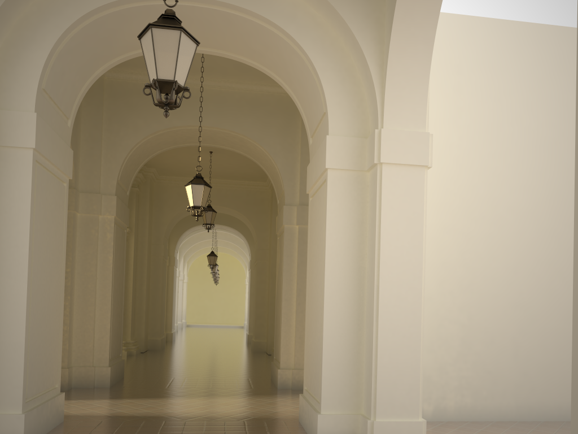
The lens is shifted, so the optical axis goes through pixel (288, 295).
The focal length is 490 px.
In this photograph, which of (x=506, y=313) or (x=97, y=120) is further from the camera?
(x=97, y=120)

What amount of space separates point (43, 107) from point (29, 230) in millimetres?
1602

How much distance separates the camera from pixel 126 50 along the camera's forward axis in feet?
23.6

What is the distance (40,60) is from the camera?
5.95 meters

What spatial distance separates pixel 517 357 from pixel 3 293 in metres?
7.61

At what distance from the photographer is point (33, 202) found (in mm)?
5968

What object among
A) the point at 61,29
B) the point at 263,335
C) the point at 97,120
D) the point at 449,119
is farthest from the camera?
the point at 263,335

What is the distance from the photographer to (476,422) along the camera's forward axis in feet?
26.1

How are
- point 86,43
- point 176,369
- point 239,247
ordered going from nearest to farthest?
1. point 86,43
2. point 176,369
3. point 239,247

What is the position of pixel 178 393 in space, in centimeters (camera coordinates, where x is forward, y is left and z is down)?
(985, 221, 193)

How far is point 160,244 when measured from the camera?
18.8 meters

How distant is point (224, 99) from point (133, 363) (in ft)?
26.0

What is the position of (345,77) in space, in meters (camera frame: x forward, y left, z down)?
(6.45, -0.74, -2.85)

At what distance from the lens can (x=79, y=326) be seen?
1014 centimetres

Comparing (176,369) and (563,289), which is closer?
(563,289)

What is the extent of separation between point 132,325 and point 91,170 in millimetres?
7896

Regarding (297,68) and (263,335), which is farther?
(263,335)

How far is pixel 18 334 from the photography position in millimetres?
5855

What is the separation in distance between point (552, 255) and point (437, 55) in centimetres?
383

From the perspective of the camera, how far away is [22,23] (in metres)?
5.93

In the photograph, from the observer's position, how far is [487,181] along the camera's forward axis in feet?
26.9

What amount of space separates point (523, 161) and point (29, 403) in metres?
8.26

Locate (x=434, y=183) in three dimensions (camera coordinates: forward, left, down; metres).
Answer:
(8.06, -2.37, -1.83)
